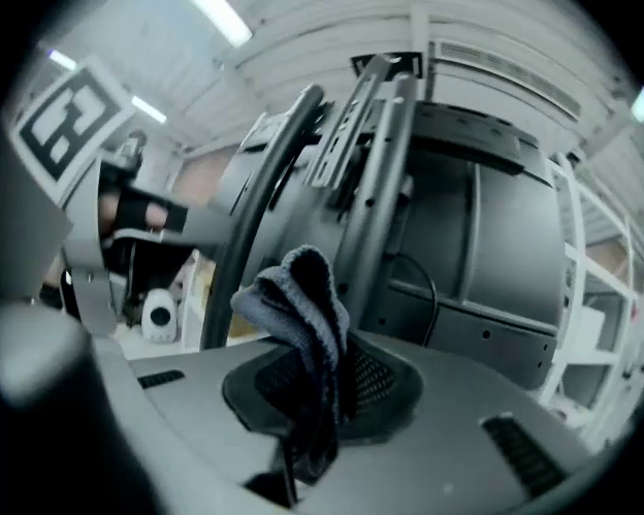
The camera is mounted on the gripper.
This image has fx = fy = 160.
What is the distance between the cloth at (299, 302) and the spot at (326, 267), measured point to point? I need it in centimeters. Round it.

2

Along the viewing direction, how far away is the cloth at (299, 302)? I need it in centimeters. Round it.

7

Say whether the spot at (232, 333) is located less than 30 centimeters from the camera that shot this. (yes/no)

No.

